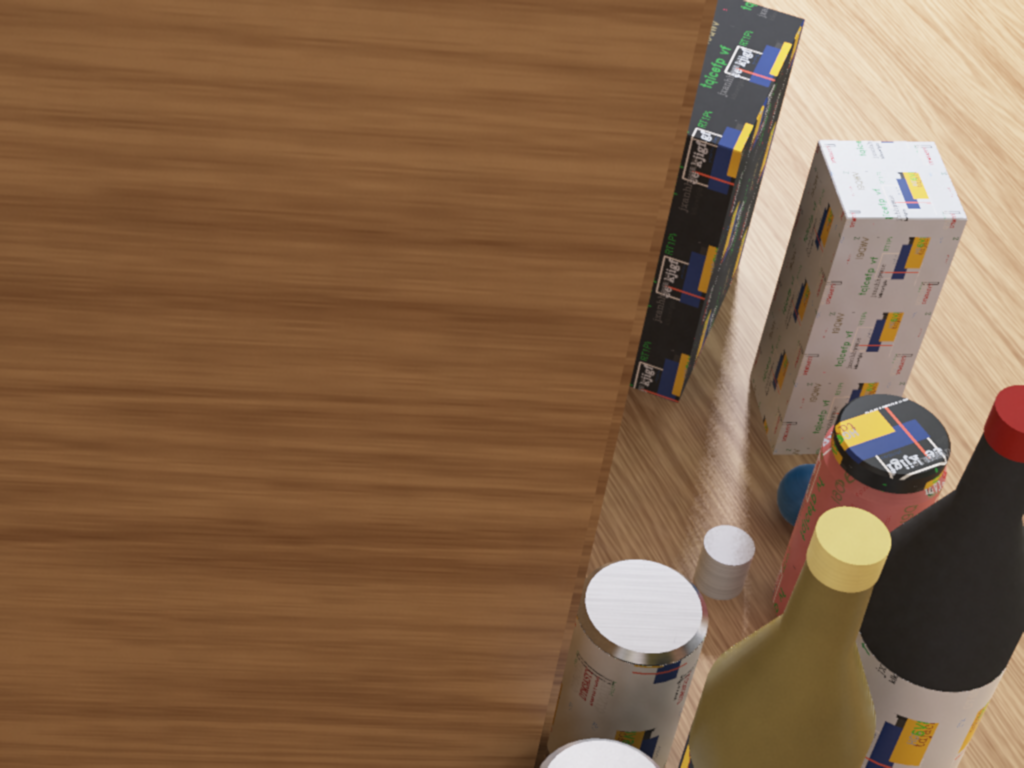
Quick one: the can at (630, 658) or the box at (854, 285), which is farther out from the camera? Answer in a sentence.
That would be the box.
Which one is less deep in the scene, the cylinder at (724, 562) or the spot at pixel (815, 76)? Answer in a sentence.
The cylinder at (724, 562) is closest.
Please report the distance between the lens and the spot at pixel (983, 23). I need it in cm. Tell me briefly.
Roughly 159.0 cm.
Which is nearer to us in this shot, the spot at pixel (1005, 498) or the spot at pixel (696, 419)? Tell me briefly.
the spot at pixel (1005, 498)
Verify: the spot at pixel (856, 549) has smaller depth from the camera than the spot at pixel (676, 379).
yes
